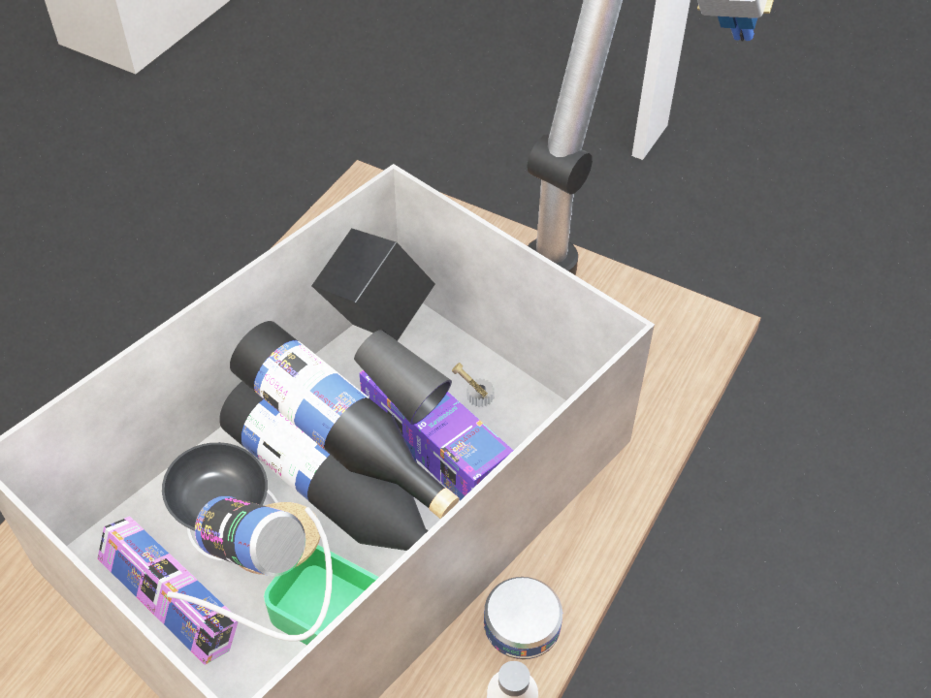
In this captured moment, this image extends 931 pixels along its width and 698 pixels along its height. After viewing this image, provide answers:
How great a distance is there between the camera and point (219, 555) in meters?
1.155

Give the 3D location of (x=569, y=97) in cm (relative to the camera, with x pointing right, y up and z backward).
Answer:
(12.7, 30.8, -134.4)

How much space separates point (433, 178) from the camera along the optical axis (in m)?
2.782

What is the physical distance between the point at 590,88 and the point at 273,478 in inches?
23.96

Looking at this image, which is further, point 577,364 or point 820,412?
point 820,412

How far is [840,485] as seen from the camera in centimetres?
219.3

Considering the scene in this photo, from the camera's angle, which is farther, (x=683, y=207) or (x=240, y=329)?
(x=683, y=207)

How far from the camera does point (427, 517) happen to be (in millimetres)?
1298

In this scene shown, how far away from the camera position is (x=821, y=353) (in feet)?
7.925

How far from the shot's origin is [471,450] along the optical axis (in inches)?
50.12

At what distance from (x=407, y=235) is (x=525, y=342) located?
212 mm

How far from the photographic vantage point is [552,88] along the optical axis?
3.027 meters

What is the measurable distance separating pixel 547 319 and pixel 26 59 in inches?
92.52

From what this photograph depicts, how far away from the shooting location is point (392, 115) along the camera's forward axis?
2946 millimetres

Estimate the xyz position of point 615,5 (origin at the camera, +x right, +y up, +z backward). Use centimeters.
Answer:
(17.4, 39.9, -127.7)

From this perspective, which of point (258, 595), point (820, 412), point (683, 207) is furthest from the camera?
point (683, 207)

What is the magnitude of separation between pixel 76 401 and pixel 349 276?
33.3cm
